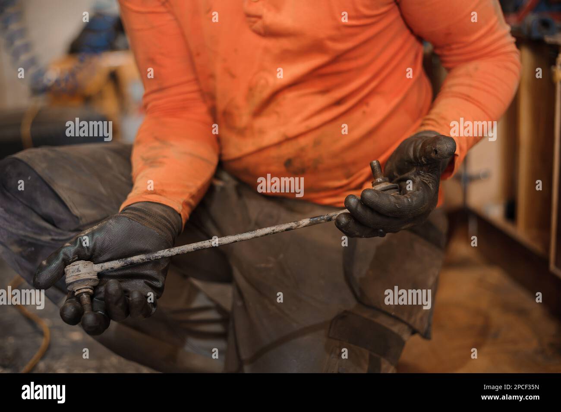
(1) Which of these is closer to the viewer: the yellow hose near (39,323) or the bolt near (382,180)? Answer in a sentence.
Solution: Of the yellow hose near (39,323) and the bolt near (382,180), the camera is closer to the bolt.
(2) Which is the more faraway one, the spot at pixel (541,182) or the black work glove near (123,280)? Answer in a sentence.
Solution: Of the pair the spot at pixel (541,182) and the black work glove near (123,280), the one farther out is the spot at pixel (541,182).
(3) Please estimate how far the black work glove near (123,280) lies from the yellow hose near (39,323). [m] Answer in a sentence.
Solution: The actual distance between the black work glove near (123,280) and the yellow hose near (39,323) is close to 0.591 m.
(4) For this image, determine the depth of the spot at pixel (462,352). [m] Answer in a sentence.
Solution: The picture puts the spot at pixel (462,352) at a depth of 1.356 m.
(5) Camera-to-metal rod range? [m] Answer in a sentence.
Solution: The estimated depth of the metal rod from the camera is 0.933 m.
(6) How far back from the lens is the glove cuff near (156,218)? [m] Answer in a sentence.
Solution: From the viewpoint of this photo, the glove cuff near (156,218) is 0.984 m away.
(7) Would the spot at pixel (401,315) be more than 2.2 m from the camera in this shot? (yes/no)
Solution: No.
